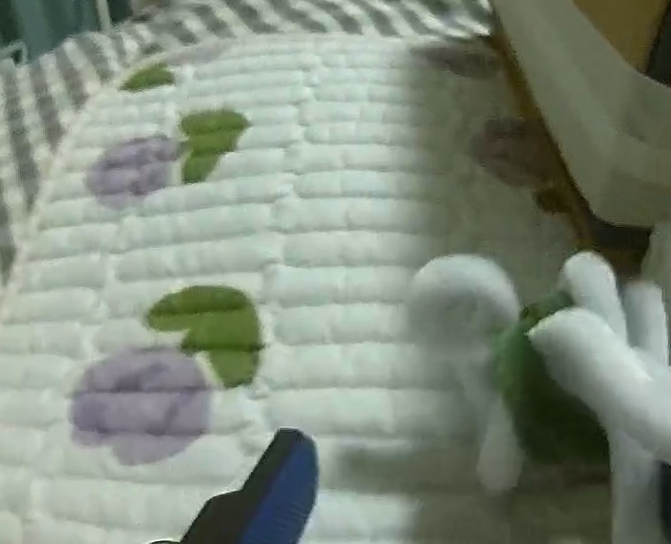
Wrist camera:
Prompt: How much distance separates the camera from the spot at pixel (x=169, y=451), in inches? No need to be exact. Number only.
Response: 6

Prompt: How far from the spot at pixel (x=371, y=409) is the plush toy seen at (x=583, y=374), in inches? No need to be exact. Number only.
Response: 3

Prompt: Estimate the real-world distance between the spot at pixel (x=169, y=451) and the spot at pixel (x=545, y=422). Report lengths in inches. No need to be exact. Number only.
Response: 4

Prompt: Estimate the distance between the camera and the plush toy seen at (x=583, y=374). Report lengths in inches. No need to be exact. Number only.
Response: 4

Prompt: Looking at this photo, what's the depth of the spot at pixel (x=371, y=409), in inches? No need to be exact. Number only.
Response: 6

Prompt: Estimate the distance between the camera and the spot at pixel (x=648, y=491). Report lengths in inches. No need to be exact. Number only.
Response: 4

Prompt: So how much further back is the spot at pixel (x=103, y=146) than the spot at pixel (x=510, y=449), then, in inches? No need to be exact. Number only.
Response: 5

Prompt: What's the distance from my viewpoint to the spot at pixel (x=545, y=422), in inches? No need to be exact. Number only.
Response: 4

